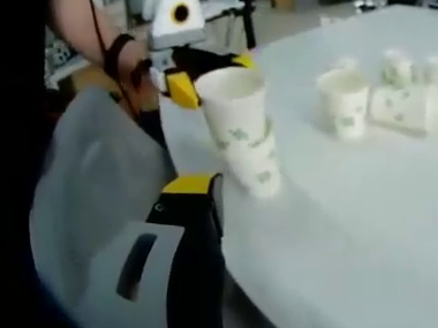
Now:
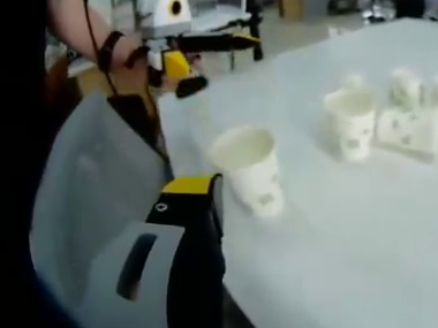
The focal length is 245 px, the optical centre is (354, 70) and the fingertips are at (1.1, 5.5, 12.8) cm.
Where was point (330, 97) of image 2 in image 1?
[323, 77]
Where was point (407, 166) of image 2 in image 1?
[401, 142]
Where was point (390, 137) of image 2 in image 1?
[383, 115]
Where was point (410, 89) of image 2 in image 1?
[402, 69]
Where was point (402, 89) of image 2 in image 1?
[394, 69]
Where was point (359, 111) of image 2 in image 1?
[352, 89]
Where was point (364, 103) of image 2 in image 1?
[357, 81]
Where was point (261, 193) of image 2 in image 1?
[258, 172]
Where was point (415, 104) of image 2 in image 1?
[407, 82]
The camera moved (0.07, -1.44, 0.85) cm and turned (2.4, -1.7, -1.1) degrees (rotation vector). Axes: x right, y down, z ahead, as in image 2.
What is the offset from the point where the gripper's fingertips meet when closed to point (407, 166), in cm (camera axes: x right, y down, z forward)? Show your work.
Match in image 1: (401, 142)
Lens distortion: too large to triangulate
Depth by eye ≈ 30.6 cm
Right of the camera ≈ 7.2 cm
Down from the camera ≈ 12.9 cm
From the fingertips = (right, down, depth) - fingertips = (7.2, 12.9, 30.6) - (1.1, 5.5, 12.8) = (6.1, 7.4, 17.8) cm
Between the fingers? no
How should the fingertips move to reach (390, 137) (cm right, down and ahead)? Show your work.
Match in image 1: (383, 115)
Lens distortion: too large to triangulate
Depth by eye ≈ 33.8 cm
Right of the camera ≈ 5.1 cm
Down from the camera ≈ 9.6 cm
From the fingertips = (right, down, depth) - fingertips = (5.1, 9.6, 33.8) - (1.1, 5.5, 12.8) = (4.0, 4.1, 21.0) cm
Between the fingers? no
